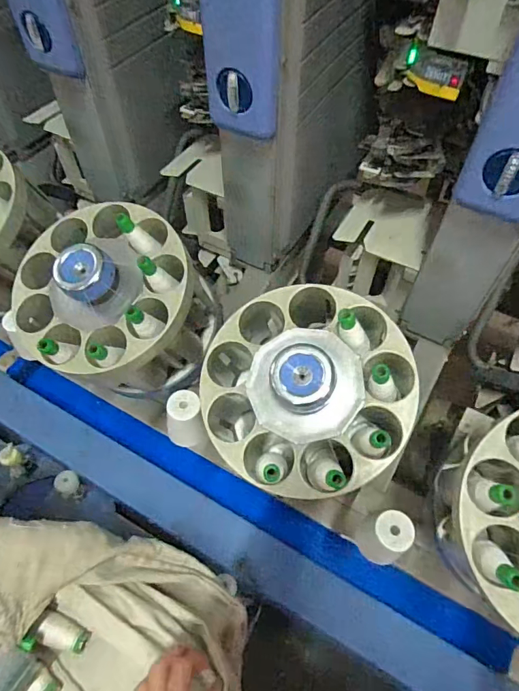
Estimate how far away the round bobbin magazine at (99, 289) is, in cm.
61.9
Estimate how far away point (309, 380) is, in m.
0.465
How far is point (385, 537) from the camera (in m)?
0.536
